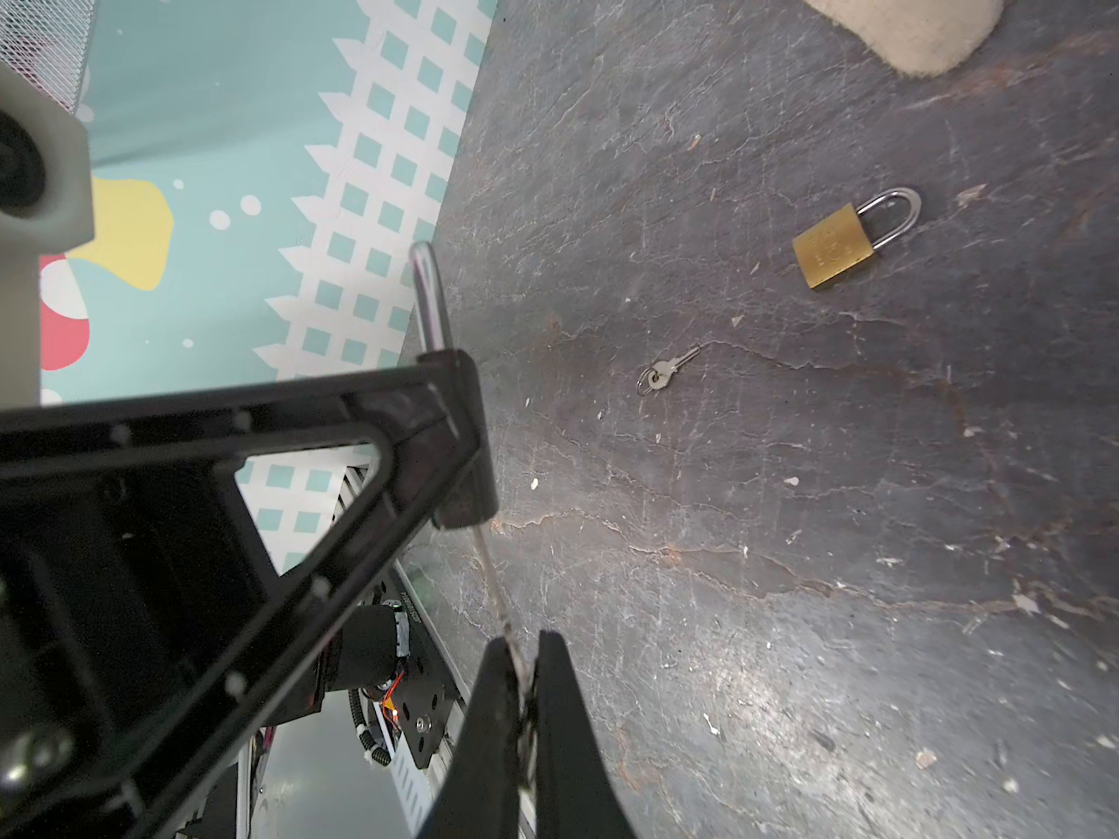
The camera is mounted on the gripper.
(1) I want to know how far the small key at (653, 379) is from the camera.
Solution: Approx. 26.2 centimetres.
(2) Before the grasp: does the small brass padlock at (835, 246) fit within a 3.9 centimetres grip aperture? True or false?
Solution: True.
